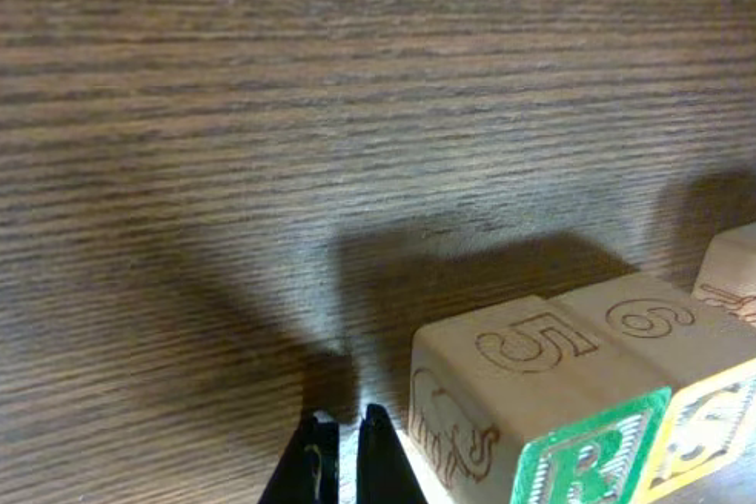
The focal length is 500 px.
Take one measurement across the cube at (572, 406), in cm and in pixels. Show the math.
Physical size ≈ 4.2 cm
Endpoints: (422, 449), (664, 380)
Size in the image = sqrt((664 - 422)^2 + (449 - 380)^2) = 252 px
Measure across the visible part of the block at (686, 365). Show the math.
Physical size ≈ 3.8 cm
Endpoints: (654, 278), (723, 464)
Size in the image = sqrt((723 - 654)^2 + (464 - 278)^2) = 198 px
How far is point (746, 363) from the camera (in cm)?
8.4
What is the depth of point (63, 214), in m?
0.06
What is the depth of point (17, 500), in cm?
7.8
